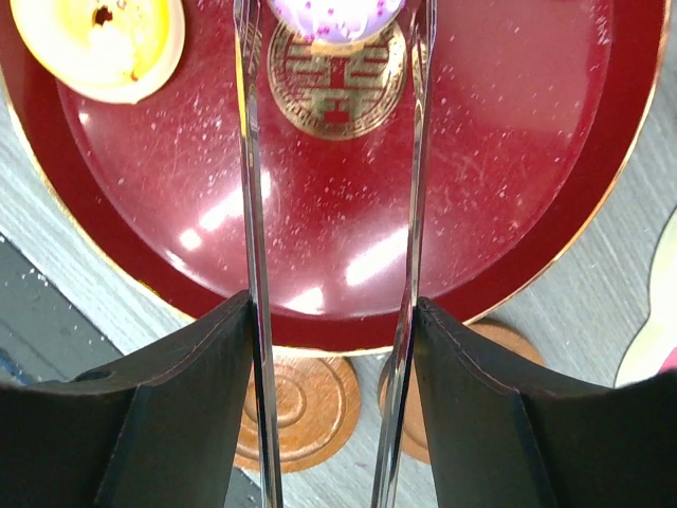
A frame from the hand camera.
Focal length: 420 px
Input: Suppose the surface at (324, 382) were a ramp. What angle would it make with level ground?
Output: 5 degrees
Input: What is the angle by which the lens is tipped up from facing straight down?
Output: 18 degrees
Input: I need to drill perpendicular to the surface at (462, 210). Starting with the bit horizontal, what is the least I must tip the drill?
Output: 89 degrees
